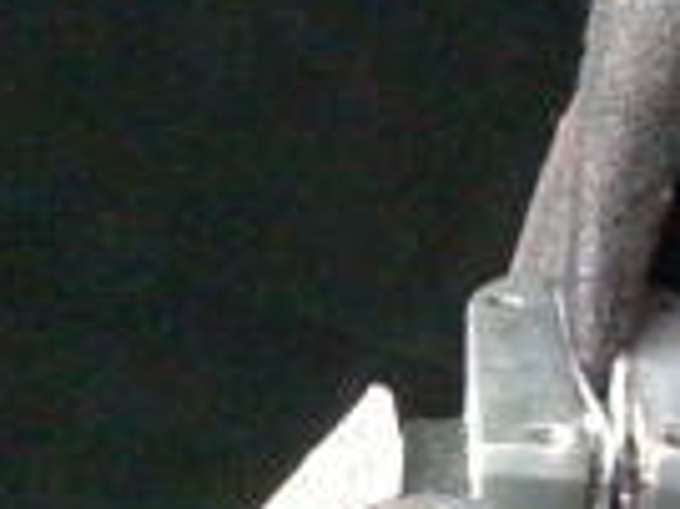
(1) At what distance from the camera does the spot at pixel (42, 133) appear, in meters?
Solution: I'd say 1.18 m.
(2) Say the depth of the spot at pixel (153, 239). Measure in meters.
Solution: Looks like 1.25 m.
(3) Find the depth of the spot at pixel (128, 335). Measure in meters.
Solution: Maybe 1.27 m.
(4) is the spot at pixel (214, 93) closer than 0.6 m to the camera
Solution: Nope.
(5) What's the range from the camera to the spot at pixel (259, 12), in meters?
Solution: Somewhere near 1.21 m.
(6) how far apart the spot at pixel (214, 93) and the spot at pixel (259, 12)
Measure in meters.
Solution: The distance is about 0.10 m.
(7) Determine the distance from the spot at pixel (128, 335) to the spot at pixel (42, 133). Measure in meters.
Solution: Roughly 0.24 m.
